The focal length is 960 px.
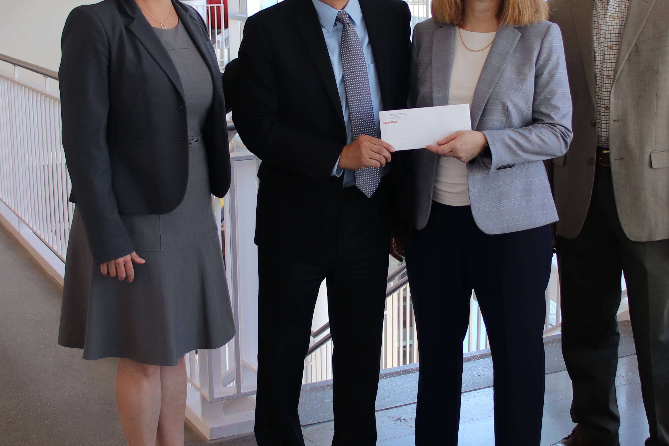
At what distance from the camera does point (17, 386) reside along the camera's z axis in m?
3.85

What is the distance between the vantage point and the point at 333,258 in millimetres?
2607

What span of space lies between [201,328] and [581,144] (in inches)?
49.8

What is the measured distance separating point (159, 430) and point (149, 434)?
13cm

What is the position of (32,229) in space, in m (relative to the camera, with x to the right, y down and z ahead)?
(-1.81, 0.04, 5.75)

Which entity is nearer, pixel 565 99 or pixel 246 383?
pixel 565 99

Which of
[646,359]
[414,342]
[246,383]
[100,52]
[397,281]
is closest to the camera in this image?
[100,52]

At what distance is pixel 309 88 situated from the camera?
250cm

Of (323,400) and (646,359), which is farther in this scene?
(323,400)

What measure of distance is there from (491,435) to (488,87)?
1365 millimetres

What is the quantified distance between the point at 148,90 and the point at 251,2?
12896 millimetres

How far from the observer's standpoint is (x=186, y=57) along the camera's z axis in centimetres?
251

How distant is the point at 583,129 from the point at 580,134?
0.06ft

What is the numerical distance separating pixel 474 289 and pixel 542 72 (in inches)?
26.0

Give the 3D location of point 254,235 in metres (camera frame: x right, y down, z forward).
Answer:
(-0.24, 0.04, 2.90)

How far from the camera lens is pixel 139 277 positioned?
252 cm

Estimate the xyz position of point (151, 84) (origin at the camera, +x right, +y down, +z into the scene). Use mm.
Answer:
(-461, -352, 2400)

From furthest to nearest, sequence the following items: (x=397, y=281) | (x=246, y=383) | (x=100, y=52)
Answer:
(x=397, y=281)
(x=246, y=383)
(x=100, y=52)

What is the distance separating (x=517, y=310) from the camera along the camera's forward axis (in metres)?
2.67

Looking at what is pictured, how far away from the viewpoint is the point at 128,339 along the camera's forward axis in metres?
2.56

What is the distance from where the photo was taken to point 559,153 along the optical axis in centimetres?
259

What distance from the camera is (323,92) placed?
2.50m

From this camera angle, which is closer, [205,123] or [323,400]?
[205,123]
